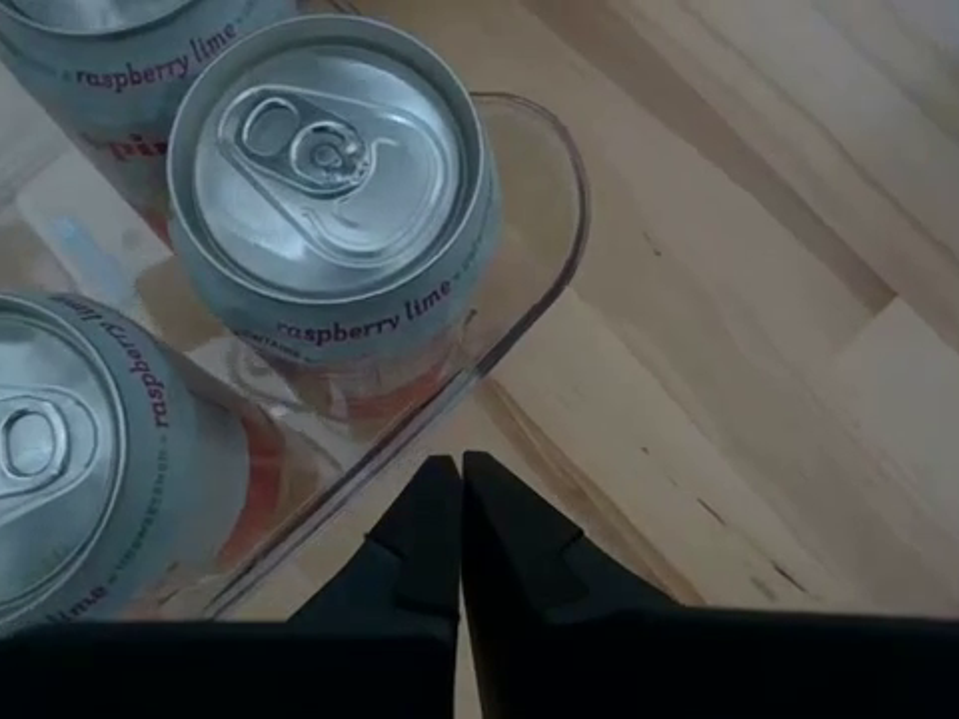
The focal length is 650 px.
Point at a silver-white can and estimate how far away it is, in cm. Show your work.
Position in the image: (334, 192)
Endpoints: (240, 337), (439, 59)
Apparent size = √((439 - 240)² + (337 - 59)²) = 342 px
Physical size ≈ 5.8 cm
Distance = focal length × physical size / apparent size = 650 × 5.8 / 342 = 11.0 cm
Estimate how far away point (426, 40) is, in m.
0.26
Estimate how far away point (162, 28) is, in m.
0.11
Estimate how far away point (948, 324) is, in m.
0.23
